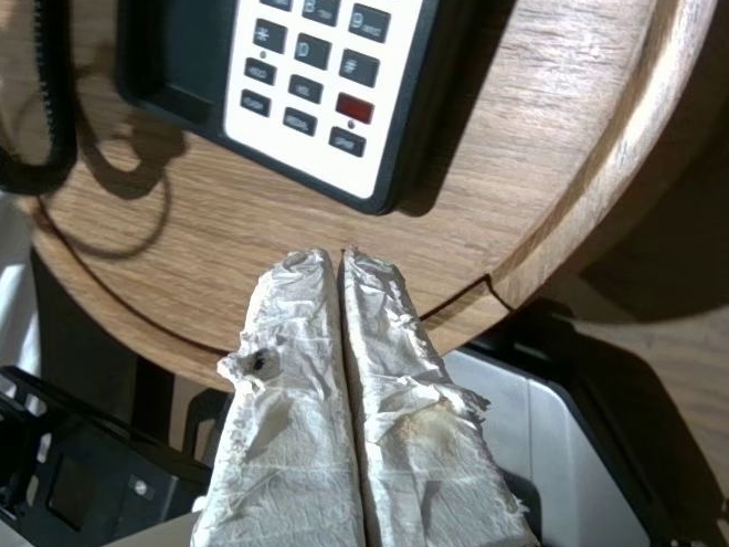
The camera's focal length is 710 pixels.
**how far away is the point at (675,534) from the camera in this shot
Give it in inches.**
Around 25.7 inches.

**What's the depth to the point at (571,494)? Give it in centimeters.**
Somewhere near 63.9 centimeters.

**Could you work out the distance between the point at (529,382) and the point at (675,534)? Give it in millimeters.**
Estimated: 188 millimeters.

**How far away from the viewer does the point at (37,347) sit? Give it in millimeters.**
Roughly 894 millimeters.

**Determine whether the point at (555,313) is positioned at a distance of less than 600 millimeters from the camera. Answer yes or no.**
no

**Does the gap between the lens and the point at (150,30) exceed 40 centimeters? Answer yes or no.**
no

